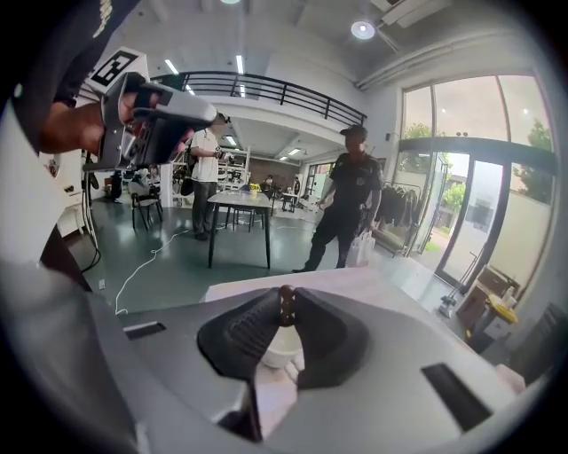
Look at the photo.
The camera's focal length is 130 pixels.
**What is the depth value of the spot at pixel [226, 113], in m? Return JSON.**
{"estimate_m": 2.49}

**Need to know if the spot at pixel [287, 261] is further from the camera than the spot at pixel [264, 133]. Return JSON.**
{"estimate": false}

**Can you measure the spot at pixel [264, 133] to the spot at pixel [287, 261], in m? Return JSON.**
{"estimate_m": 4.55}

